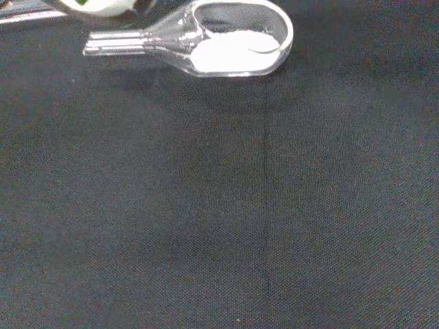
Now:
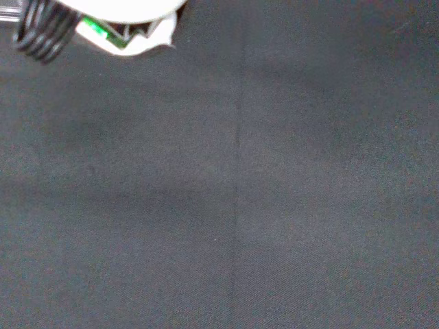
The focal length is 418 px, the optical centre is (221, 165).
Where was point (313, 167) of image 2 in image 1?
[385, 177]
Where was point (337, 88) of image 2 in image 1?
[412, 39]
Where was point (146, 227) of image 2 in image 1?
[137, 304]
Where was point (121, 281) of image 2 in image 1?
out of view
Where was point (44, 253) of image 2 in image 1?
out of view
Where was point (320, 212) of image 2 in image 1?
[405, 254]
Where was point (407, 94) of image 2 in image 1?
out of view
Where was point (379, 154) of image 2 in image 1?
out of view
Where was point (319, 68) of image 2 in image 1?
[381, 12]
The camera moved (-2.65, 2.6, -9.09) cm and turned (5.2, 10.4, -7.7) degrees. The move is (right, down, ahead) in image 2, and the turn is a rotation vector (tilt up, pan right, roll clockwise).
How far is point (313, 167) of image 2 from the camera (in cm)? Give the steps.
In image 1: (385, 177)
Lens distortion: small
Without the rotation = (385, 177) rotated by (-5.2, -10.4, 7.7) degrees = (298, 230)
Shift in y = 230 - 167 = 63 px
Pixels from centre = 230 - 165 = 65 px
Depth = (focal length * move down - pixels from centre * move ahead) / shift = (418 * 2.6 - 65 * (-9.09)) / 63 = (1086.8 - (-590.85)) / 63 = 1677.65 / 63 = 26.6 cm
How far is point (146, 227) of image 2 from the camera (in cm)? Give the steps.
In image 1: (137, 304)
Lens distortion: small
Without the rotation = (137, 304) rotated by (-5.2, -10.4, 7.7) degrees = (27, 338)
Shift in x = 27 - 146 = -119 px
Pixels from centre = 27 - 221 = -194 px
Depth = (focal length * move right - pixels from centre * move ahead) / shift = (418 * (-2.65) - (-194) * (-9.09)) / (-119) = (-1107.7 - 1763.46) / (-119) = -2871.16 / (-119) = 24.1 cm
